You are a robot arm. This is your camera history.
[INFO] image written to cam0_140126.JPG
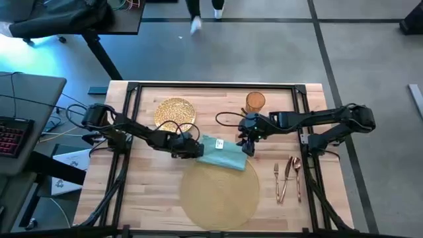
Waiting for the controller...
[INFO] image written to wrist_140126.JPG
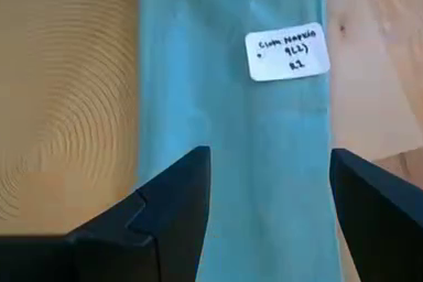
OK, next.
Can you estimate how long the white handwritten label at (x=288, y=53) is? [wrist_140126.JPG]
approx. 5.2 cm
